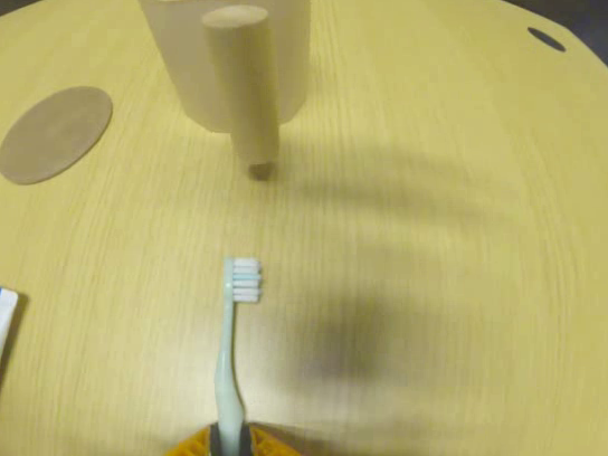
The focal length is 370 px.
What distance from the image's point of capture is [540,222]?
18.3cm

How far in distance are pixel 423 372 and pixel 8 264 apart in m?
0.22

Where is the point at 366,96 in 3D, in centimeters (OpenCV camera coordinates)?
(4.2, -9.5, 21.4)

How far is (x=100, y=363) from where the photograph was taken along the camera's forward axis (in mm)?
132

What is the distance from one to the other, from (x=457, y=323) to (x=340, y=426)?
75 mm

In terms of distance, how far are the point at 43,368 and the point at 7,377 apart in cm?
2.7

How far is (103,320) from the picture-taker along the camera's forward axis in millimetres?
141

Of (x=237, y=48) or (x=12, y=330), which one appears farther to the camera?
(x=12, y=330)

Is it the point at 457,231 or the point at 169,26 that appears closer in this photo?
the point at 169,26

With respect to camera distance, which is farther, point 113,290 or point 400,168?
point 400,168

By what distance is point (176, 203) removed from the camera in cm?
17.1

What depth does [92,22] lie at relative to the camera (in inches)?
10.39

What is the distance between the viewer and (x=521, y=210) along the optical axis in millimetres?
185

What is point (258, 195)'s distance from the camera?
17.6 centimetres

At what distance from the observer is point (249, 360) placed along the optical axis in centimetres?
14.0

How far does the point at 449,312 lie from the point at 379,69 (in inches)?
7.28

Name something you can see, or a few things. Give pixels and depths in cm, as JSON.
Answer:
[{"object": "beige cup", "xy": [226, 37], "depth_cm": 9.4}, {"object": "pale toothbrush", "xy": [230, 402], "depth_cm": 12.7}, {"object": "wooden table", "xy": [468, 315], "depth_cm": 15.5}, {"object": "round brown coaster", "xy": [56, 135], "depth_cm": 18.9}]

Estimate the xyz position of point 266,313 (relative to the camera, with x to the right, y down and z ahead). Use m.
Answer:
(-0.016, 0.041, 0.149)
